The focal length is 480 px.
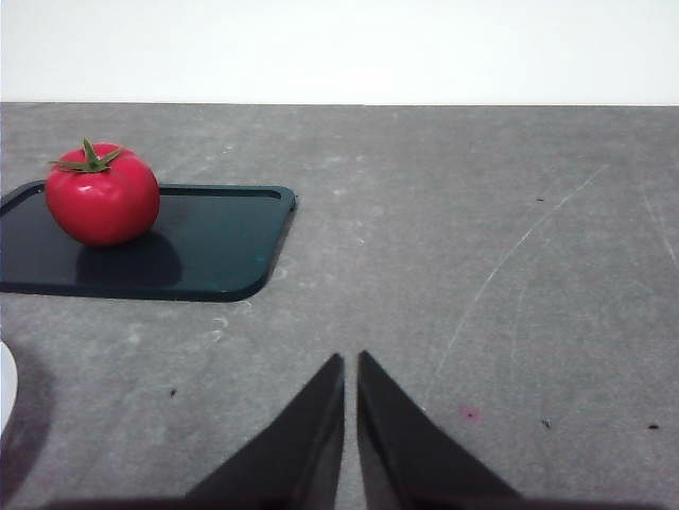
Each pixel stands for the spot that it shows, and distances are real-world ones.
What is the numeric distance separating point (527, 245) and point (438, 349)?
0.142 meters

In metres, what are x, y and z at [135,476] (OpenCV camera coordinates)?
(-0.098, 0.103, 0.222)

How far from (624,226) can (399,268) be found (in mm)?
198

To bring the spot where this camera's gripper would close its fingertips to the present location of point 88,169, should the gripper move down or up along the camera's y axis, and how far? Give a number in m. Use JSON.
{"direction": "up", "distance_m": 0.090}

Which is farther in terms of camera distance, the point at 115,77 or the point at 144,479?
the point at 115,77

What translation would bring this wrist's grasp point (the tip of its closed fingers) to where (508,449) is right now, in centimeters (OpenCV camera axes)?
(7.6, 6.5, 10.7)

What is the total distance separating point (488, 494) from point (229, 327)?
10.17 inches

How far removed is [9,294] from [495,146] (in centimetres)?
48.7

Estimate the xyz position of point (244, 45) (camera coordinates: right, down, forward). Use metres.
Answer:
(-0.142, -0.287, 0.662)

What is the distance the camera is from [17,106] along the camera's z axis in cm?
70.9

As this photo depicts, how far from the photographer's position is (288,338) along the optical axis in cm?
29.7

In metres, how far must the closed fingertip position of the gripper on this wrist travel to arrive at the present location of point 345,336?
0.176

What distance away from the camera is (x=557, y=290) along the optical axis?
33.1 centimetres

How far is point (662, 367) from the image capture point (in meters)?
0.272

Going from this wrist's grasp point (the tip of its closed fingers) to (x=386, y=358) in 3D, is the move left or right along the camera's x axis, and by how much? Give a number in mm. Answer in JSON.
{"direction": "right", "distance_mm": 22}

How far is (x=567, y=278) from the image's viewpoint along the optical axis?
13.44 inches

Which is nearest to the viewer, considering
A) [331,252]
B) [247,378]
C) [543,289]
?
[247,378]

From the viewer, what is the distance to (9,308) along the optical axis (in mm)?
324

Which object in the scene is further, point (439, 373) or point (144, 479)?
point (439, 373)

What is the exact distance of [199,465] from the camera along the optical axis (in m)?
0.227

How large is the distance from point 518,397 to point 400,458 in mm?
203

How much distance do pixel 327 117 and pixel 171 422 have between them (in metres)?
0.487

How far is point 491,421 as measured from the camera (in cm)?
24.4

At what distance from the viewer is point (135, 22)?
0.657 metres

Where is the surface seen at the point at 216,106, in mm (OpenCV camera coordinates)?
(-190, -213, 696)

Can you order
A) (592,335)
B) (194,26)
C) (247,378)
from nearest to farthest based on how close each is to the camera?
(247,378) < (592,335) < (194,26)

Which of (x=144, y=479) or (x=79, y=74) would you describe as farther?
(x=79, y=74)
